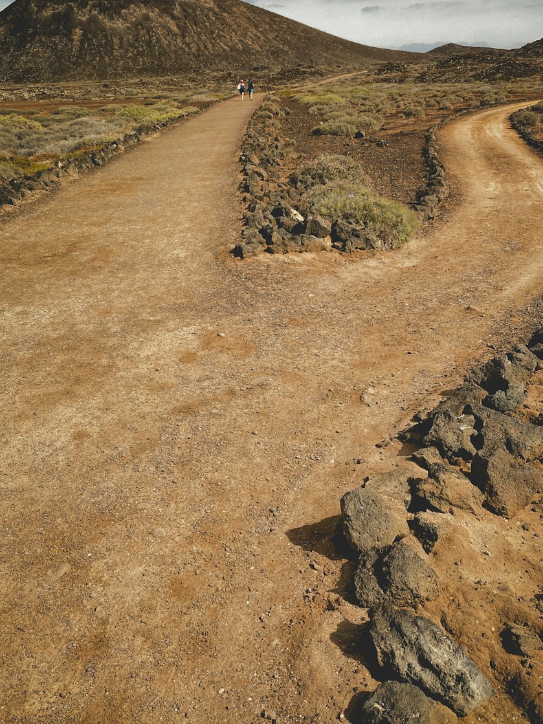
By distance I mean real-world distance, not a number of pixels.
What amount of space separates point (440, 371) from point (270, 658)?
5.25m

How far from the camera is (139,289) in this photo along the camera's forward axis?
34.7 feet

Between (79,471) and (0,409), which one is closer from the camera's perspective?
(79,471)

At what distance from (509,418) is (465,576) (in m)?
2.32

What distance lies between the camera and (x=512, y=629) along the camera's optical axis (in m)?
3.71

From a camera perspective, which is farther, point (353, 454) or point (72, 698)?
point (353, 454)

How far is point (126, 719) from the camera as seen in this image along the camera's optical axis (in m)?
3.51

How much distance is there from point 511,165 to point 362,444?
19.7m

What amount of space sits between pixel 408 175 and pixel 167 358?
1591 cm

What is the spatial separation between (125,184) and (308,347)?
14407 millimetres

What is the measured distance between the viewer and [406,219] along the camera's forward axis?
13.7m

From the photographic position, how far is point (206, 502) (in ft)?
17.7

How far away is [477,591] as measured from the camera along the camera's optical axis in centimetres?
407

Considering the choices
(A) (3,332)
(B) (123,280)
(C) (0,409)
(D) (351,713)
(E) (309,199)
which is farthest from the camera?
(E) (309,199)

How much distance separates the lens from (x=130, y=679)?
377 centimetres

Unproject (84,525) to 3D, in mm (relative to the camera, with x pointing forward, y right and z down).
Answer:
(5156, -2047, 1801)

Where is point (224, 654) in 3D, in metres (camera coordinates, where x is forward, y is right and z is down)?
(3.91, -0.40, 2.48)

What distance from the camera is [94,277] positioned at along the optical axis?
11186 mm

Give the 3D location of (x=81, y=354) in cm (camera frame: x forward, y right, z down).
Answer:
(825, -331, -12)

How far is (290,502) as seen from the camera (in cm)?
538

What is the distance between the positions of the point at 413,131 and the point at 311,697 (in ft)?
105

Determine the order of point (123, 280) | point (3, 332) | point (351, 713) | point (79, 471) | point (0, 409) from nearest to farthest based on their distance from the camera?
point (351, 713) < point (79, 471) < point (0, 409) < point (3, 332) < point (123, 280)

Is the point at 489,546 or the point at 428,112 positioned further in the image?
the point at 428,112
